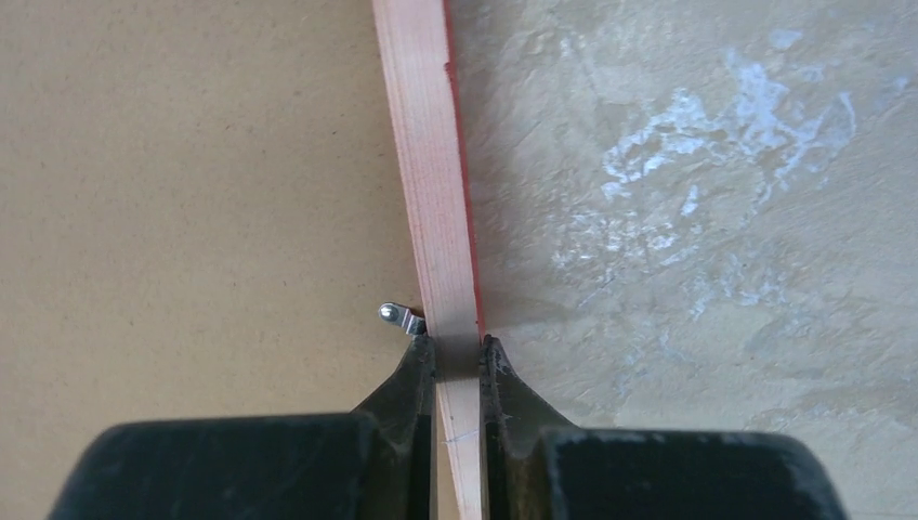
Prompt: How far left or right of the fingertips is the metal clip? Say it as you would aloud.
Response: Left by two centimetres

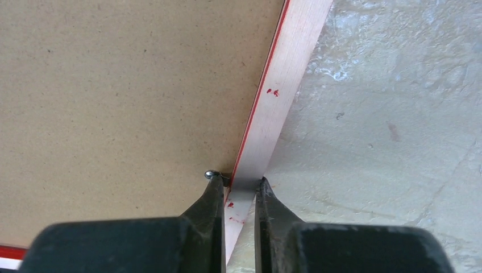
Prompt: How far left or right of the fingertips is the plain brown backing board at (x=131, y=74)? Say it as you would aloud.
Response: Left by six centimetres

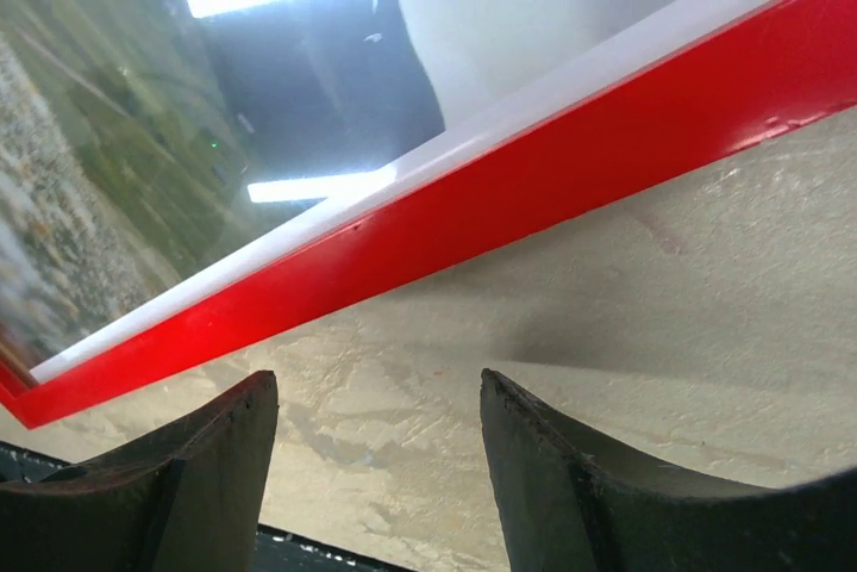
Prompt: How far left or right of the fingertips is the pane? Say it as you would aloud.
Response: Left by nine centimetres

